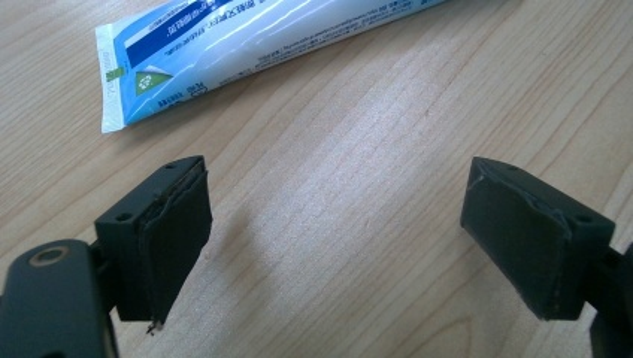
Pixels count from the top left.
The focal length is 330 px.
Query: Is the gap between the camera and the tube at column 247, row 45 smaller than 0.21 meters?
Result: yes
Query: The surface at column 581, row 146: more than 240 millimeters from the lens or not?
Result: no
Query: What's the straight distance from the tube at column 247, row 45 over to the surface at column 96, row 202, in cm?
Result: 8 centimeters
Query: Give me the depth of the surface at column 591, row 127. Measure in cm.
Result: 12 centimeters
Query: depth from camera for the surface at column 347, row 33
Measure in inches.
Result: 5 inches
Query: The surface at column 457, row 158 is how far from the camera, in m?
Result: 0.12 meters
